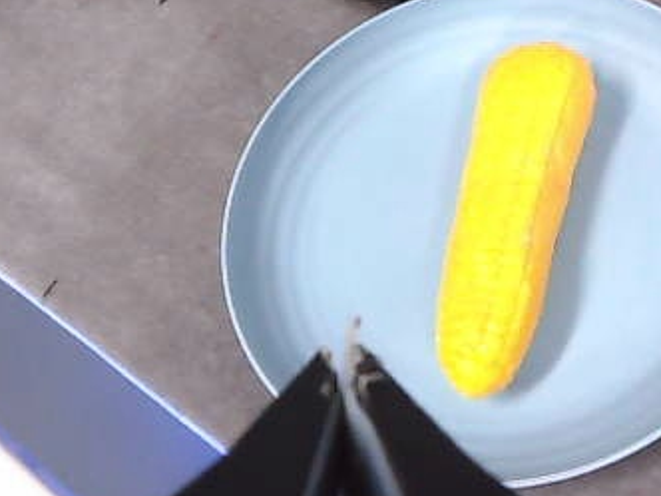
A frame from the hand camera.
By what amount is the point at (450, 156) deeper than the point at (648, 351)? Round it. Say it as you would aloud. Six centimetres.
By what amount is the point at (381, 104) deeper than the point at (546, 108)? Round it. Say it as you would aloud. Six centimetres.
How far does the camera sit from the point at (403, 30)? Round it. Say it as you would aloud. Thirty-seven centimetres.
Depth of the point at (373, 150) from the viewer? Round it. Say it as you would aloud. Thirty-seven centimetres.
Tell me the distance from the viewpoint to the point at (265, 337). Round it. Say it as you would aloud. Thirty-three centimetres.
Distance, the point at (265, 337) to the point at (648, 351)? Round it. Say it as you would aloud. Thirteen centimetres.
